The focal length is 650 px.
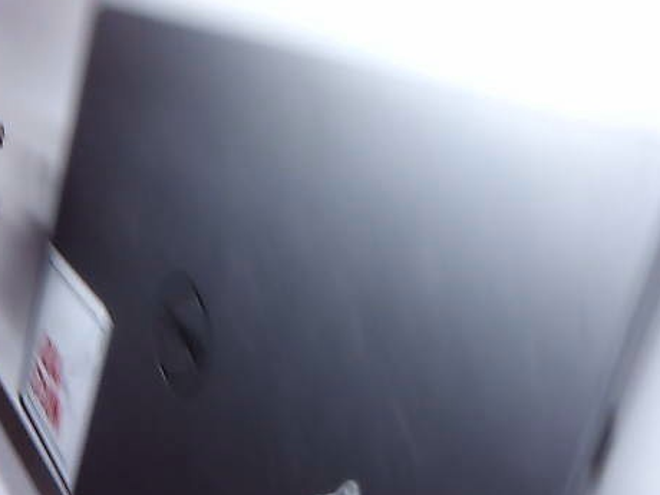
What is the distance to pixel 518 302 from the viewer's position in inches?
5.85

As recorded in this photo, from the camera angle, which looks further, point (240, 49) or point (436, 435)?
point (240, 49)

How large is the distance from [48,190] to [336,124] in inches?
12.17

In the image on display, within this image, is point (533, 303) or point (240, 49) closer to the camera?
point (533, 303)

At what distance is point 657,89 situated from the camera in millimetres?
143

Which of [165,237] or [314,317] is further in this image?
[165,237]

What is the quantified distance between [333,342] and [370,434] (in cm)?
3.0

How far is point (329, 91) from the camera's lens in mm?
207

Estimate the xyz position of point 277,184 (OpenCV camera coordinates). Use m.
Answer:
(-0.018, -0.021, 0.224)

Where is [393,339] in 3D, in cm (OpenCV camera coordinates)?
(1.8, 2.5, 17.8)

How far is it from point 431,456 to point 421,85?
99 mm

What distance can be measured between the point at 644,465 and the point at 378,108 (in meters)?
0.116

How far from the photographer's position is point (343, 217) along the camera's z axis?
0.646ft

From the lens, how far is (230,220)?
0.804 feet

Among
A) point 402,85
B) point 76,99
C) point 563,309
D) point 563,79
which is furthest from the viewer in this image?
point 76,99

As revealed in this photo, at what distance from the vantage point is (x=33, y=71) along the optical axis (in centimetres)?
49.5

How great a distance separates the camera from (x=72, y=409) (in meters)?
0.350

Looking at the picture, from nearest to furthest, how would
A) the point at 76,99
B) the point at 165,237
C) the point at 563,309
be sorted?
the point at 563,309
the point at 165,237
the point at 76,99

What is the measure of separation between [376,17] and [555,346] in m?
0.129

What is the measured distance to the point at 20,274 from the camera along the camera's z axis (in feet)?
1.581

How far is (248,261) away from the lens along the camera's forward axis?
234mm

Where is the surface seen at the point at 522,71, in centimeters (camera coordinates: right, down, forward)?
(5.1, -4.7, 17.0)

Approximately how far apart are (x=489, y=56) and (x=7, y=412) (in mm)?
479
